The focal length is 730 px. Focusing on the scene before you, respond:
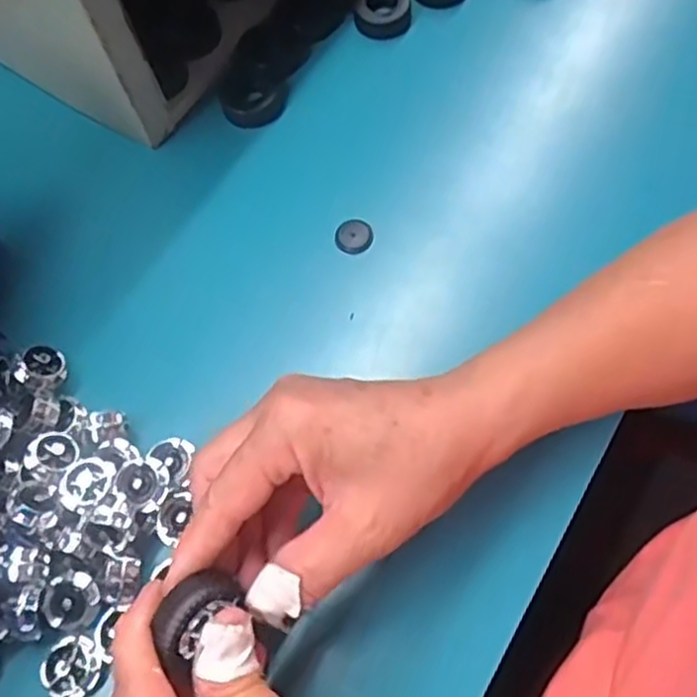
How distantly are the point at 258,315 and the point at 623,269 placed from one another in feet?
0.638

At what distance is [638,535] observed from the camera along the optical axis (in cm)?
49.3

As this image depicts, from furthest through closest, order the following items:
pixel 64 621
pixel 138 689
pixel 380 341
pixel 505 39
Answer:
pixel 505 39 > pixel 380 341 > pixel 64 621 > pixel 138 689

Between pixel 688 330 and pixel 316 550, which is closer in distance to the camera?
pixel 316 550

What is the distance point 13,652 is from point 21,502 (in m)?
0.069

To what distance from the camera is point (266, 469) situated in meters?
0.273

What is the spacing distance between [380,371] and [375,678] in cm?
14.7

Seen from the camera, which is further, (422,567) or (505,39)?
(505,39)

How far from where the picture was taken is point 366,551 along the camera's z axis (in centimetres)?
26.9

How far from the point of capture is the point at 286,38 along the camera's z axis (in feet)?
1.599

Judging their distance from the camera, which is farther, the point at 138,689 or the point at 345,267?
the point at 345,267

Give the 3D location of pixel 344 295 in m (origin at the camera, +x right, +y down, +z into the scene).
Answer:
(-0.002, -0.030, 0.403)

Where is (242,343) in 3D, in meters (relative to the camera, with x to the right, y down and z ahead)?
(-0.060, -0.003, 0.413)

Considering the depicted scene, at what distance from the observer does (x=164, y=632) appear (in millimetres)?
276

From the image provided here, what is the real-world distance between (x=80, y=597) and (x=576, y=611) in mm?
324

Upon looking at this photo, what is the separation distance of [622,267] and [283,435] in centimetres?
17.4

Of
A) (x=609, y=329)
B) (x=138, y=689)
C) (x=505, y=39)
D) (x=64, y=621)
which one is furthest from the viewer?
(x=505, y=39)

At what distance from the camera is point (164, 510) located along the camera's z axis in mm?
347

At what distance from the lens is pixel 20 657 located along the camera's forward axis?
1.132 feet

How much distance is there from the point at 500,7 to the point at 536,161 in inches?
4.30

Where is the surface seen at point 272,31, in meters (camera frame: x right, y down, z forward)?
(-0.052, -0.215, 0.488)

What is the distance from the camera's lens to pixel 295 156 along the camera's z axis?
0.450 metres

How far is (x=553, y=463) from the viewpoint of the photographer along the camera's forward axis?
1.129 ft
